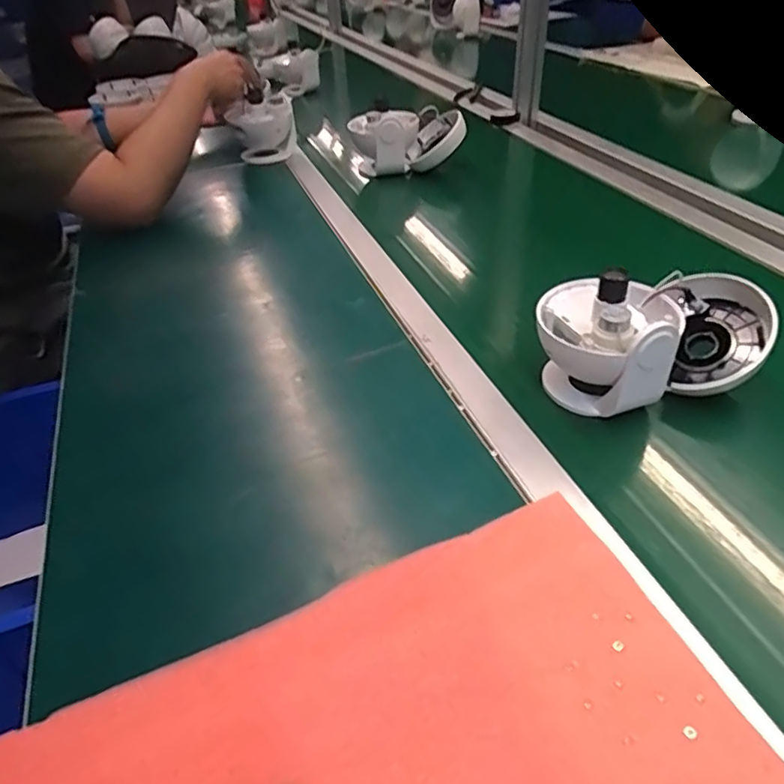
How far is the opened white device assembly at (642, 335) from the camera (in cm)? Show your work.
Edge pixels: (542, 370), (779, 319)
Actual size ≈ 21.7 cm
Size in the image = √((779 - 542)² + (370 - 319)²) = 242 px
Focal length ≈ 590 px
Depth = focal length × actual size / size in the image = 590 × 21.7 / 242 = 52.9 cm
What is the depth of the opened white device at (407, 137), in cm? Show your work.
Edge pixels: (350, 136), (467, 127)
Actual size ≈ 19.9 cm
Size in the image = √((467 - 350)² + (136 - 127)²) = 117 px
Depth = focal length × actual size / size in the image = 590 × 19.9 / 117 = 100.4 cm
